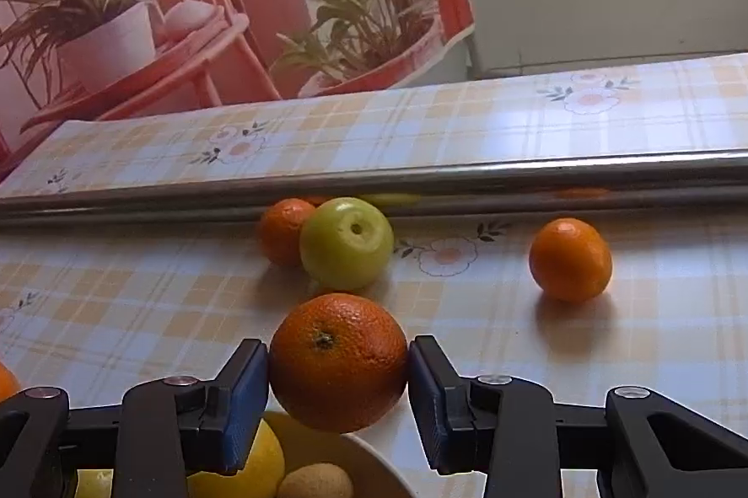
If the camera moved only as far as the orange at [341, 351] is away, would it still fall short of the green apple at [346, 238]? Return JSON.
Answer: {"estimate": "yes"}
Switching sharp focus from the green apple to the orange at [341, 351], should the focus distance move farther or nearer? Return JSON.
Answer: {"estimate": "nearer"}
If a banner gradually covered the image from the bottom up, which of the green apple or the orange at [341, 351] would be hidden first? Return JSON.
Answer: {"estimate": "the orange"}
